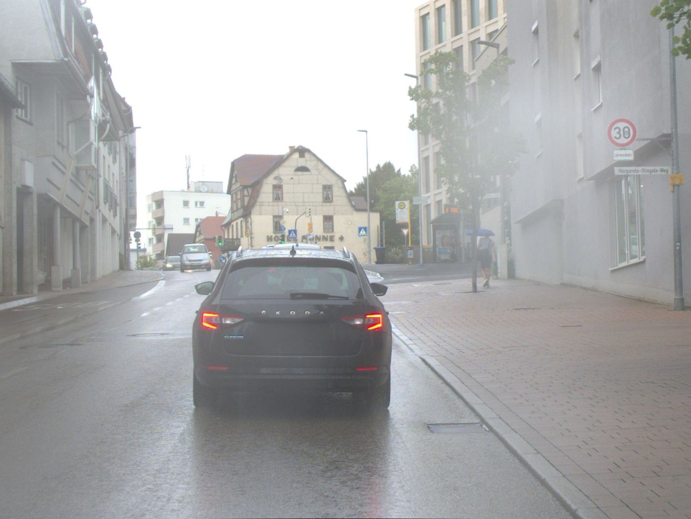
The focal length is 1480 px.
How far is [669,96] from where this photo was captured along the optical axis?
99.1 ft

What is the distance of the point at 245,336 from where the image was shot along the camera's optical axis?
1216 cm

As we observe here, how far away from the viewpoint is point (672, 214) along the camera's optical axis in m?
31.3

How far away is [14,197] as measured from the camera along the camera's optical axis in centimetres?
4608

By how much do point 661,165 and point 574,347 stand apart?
483 inches

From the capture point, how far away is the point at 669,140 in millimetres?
29093

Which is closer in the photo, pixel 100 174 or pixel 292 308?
pixel 292 308

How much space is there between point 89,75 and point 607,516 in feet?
142

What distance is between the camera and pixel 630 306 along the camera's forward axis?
31139mm

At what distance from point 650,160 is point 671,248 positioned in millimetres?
3323

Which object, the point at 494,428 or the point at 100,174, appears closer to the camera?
the point at 494,428

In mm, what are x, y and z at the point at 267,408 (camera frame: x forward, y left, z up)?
(12022, 633, -1201)

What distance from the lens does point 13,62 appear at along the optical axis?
47.3 meters

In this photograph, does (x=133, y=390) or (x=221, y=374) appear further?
(x=133, y=390)

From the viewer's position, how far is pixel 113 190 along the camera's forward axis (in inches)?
2552

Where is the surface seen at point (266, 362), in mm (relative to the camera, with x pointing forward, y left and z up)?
(12149, 646, -842)

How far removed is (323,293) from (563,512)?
407 centimetres

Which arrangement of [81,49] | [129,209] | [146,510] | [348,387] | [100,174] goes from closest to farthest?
1. [146,510]
2. [348,387]
3. [81,49]
4. [100,174]
5. [129,209]

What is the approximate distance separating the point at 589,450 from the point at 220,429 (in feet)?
10.5

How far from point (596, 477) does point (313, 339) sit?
336 centimetres

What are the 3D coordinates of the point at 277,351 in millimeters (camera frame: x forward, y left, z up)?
(12153, 561, -754)

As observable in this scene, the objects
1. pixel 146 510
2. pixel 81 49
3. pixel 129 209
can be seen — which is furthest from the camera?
pixel 129 209

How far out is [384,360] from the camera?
40.1 feet
